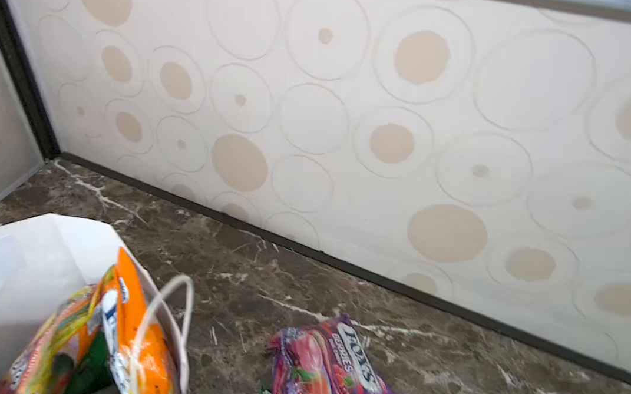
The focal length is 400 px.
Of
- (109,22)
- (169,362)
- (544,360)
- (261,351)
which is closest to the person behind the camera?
(169,362)

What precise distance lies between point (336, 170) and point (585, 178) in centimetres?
28.9

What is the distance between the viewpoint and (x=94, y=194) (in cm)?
68.3

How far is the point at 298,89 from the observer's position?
1.805 ft

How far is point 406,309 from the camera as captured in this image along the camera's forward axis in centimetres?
62.7

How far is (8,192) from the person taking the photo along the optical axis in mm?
708

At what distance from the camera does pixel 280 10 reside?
1.616 feet

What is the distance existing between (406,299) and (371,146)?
23.6cm

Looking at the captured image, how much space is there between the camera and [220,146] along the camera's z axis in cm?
64.8

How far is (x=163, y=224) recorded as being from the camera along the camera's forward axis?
26.07 inches

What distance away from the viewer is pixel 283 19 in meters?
0.499

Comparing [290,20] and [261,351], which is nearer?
[290,20]

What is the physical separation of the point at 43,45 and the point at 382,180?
24.05 inches

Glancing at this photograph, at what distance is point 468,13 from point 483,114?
10.9cm

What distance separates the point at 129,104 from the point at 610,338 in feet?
2.641

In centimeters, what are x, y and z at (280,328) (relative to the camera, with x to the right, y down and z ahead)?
(-5.3, 18.0, 56.3)

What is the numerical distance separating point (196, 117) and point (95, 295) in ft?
1.221

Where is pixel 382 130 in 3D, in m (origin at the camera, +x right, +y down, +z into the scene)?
(0.082, -0.080, 0.549)

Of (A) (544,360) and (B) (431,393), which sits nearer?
(B) (431,393)

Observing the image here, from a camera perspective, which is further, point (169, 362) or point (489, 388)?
point (489, 388)

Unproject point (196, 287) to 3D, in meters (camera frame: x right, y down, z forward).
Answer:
(-0.185, 0.132, 0.584)

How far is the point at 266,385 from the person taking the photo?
0.502 m

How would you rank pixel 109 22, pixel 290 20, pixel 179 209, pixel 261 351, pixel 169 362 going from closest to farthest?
pixel 169 362 < pixel 290 20 < pixel 261 351 < pixel 109 22 < pixel 179 209
